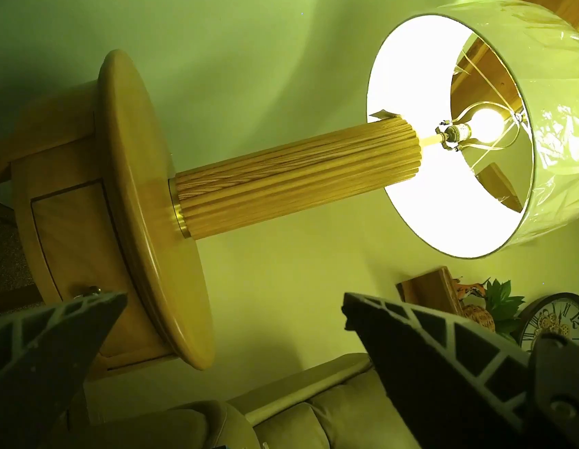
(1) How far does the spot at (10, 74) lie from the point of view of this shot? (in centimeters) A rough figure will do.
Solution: 52cm
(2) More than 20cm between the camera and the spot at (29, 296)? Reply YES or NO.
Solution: YES
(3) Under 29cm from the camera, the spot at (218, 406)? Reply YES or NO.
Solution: NO
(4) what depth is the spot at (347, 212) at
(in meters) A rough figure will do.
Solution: 1.48m
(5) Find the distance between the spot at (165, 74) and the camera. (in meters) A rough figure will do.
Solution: 0.69m
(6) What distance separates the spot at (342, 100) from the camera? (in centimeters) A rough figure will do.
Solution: 105cm
